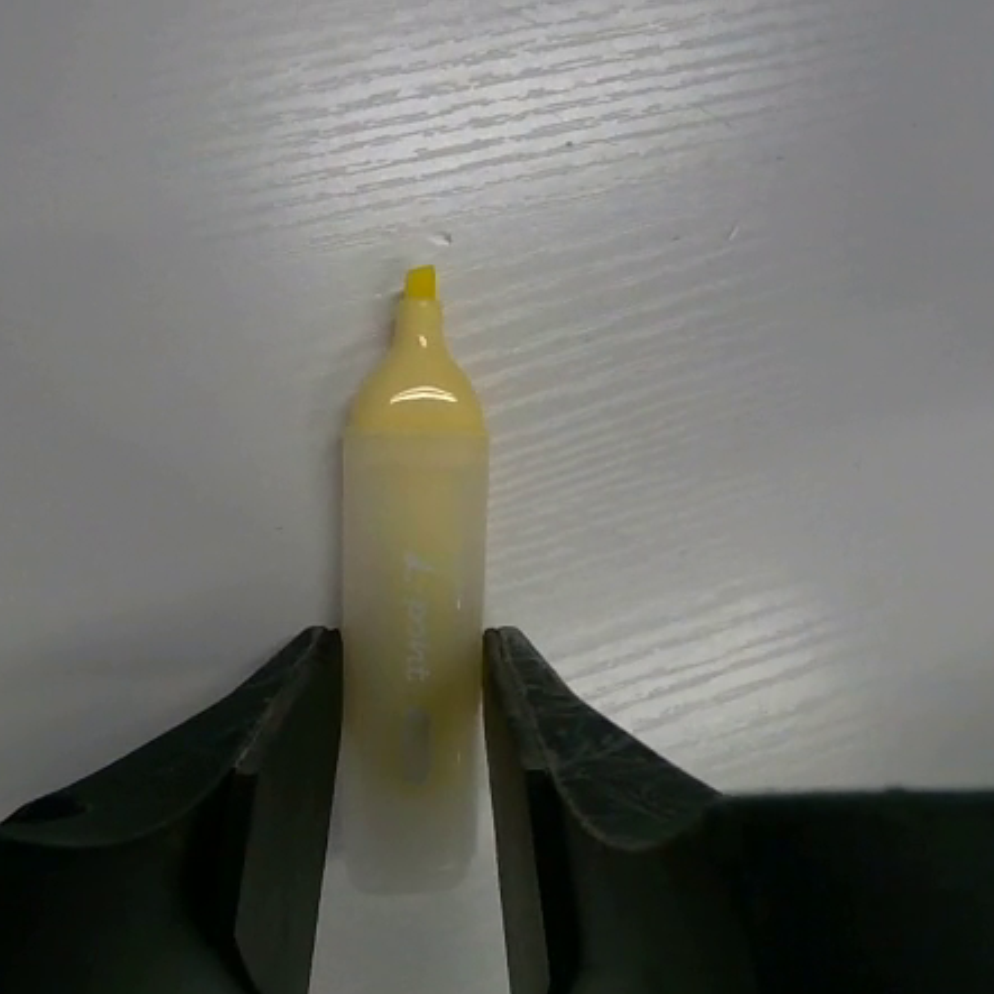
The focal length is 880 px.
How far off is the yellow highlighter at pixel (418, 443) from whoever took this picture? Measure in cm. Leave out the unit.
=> 13.7
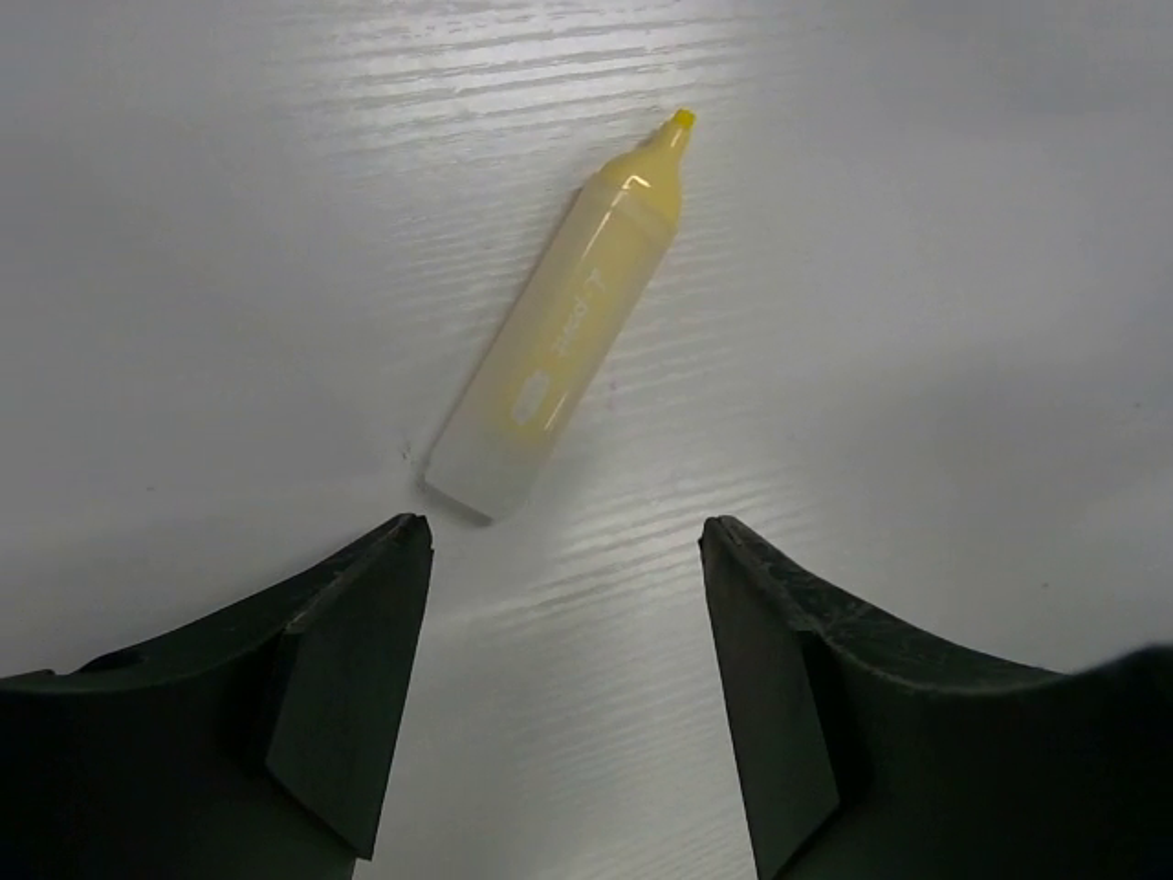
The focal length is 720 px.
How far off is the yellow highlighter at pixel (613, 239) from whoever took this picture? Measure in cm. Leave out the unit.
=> 16.2
